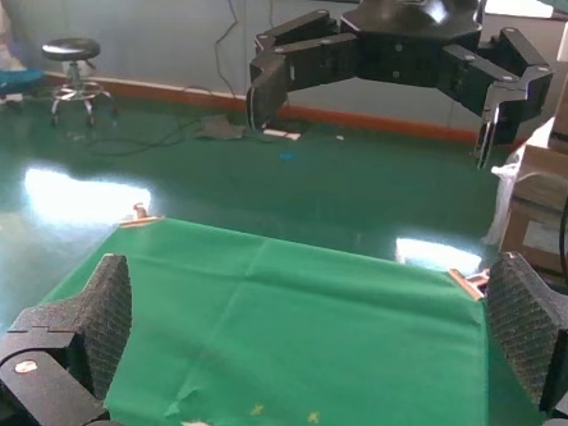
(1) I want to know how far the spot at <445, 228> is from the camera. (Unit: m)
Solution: about 2.7 m
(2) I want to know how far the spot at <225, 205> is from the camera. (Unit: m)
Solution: about 2.8 m
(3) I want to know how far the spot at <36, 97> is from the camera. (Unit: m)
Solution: about 4.0 m
